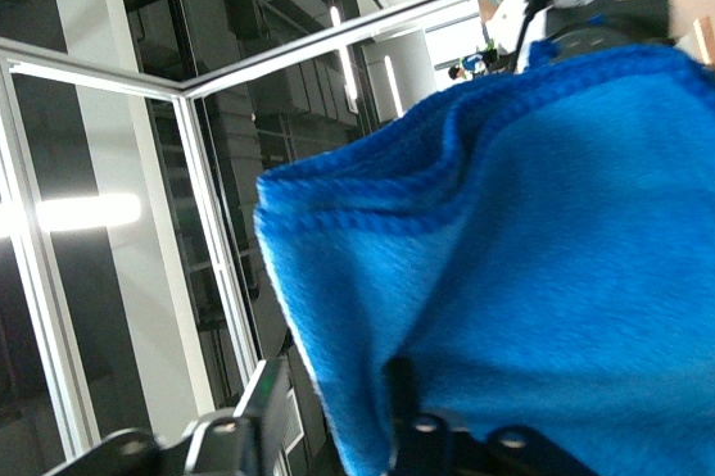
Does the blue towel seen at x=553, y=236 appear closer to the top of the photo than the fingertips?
yes
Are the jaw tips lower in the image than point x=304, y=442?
no
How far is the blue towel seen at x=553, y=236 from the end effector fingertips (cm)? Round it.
8 centimeters
